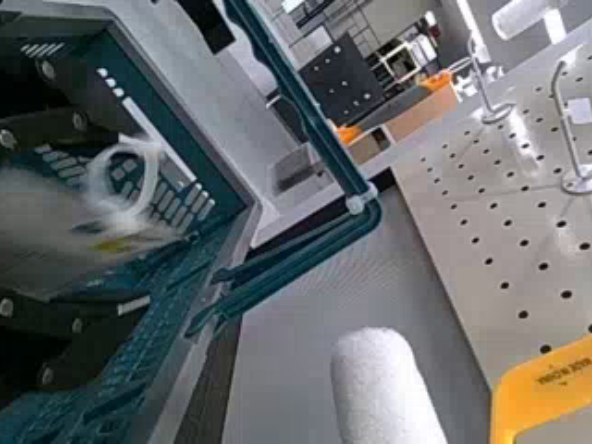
From where this photo was taken, how far away is the surface at <520, 261>?
I'd estimate 0.283 m.
With the surface at <502, 383> as zero, what's the depth of the surface at <357, 52>?
The surface at <357, 52> sits 3.956 m further back.
Need depth of the surface at <515, 396> from the camera.
Looks like 0.149 m.
